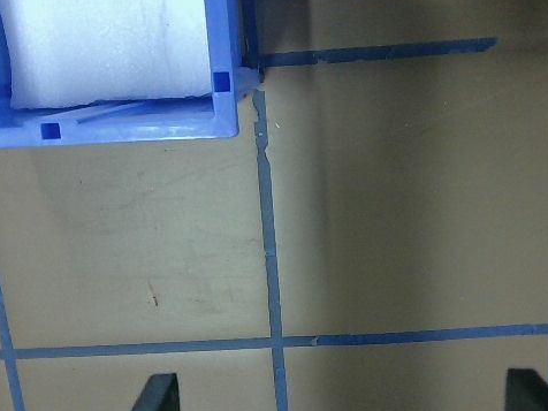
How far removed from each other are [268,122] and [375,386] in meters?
0.25

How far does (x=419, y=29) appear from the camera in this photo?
39.7 cm

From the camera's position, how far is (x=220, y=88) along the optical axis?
281 mm

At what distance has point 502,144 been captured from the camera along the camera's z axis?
414 millimetres

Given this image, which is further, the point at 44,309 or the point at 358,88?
the point at 44,309

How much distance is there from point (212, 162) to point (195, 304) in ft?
0.41

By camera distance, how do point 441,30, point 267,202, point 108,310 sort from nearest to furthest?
point 441,30 → point 267,202 → point 108,310

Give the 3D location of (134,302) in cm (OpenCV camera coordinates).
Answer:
(-12.1, 8.4, 47.0)

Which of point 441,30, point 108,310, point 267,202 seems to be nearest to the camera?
point 441,30

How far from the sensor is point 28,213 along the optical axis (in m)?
0.46

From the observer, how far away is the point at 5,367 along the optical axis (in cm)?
49.5

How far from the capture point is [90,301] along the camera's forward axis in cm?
47.3

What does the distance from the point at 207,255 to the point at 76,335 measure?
142 mm

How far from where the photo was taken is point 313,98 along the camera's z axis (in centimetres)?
41.6

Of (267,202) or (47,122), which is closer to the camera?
(47,122)

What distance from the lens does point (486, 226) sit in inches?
16.99

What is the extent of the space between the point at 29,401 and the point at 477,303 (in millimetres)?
411

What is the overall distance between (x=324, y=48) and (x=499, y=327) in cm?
27.7

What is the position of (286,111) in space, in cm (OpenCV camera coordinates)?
(1.0, -7.5, 42.0)

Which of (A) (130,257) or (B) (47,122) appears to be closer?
(B) (47,122)

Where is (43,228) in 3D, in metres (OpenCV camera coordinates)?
(-0.194, 0.019, 0.459)

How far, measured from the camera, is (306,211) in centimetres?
43.9

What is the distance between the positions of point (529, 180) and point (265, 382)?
0.931 feet
